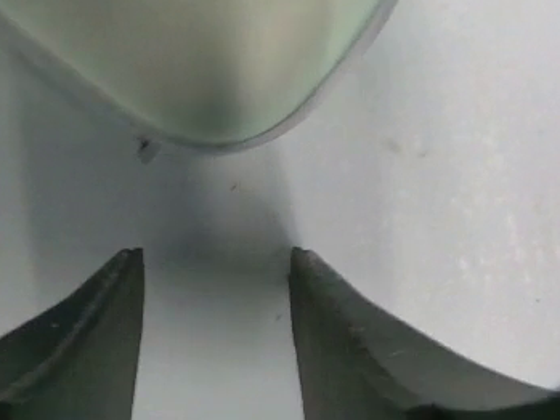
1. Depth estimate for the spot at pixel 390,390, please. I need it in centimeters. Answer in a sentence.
The spot at pixel 390,390 is at a depth of 7.5 cm.
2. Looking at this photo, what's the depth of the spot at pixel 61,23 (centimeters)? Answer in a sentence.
From where the picture was taken, the spot at pixel 61,23 is about 10.7 cm away.
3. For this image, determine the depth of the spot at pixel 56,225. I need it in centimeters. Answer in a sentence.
The camera is separated from the spot at pixel 56,225 by 16.7 cm.
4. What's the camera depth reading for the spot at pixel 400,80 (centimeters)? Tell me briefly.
The spot at pixel 400,80 sits 16.3 cm from the camera.
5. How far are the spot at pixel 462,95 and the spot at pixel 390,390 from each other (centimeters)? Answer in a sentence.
The Euclidean distance from the spot at pixel 462,95 to the spot at pixel 390,390 measures 10.6 cm.
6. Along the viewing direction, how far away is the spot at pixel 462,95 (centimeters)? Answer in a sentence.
The z-distance from the camera to the spot at pixel 462,95 is 16.3 cm.
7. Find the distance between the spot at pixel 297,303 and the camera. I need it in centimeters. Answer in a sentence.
The spot at pixel 297,303 is at a depth of 15.0 cm.
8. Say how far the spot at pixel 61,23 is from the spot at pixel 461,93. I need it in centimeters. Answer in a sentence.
Going straight from the spot at pixel 61,23 to the spot at pixel 461,93 covers 10.0 cm.
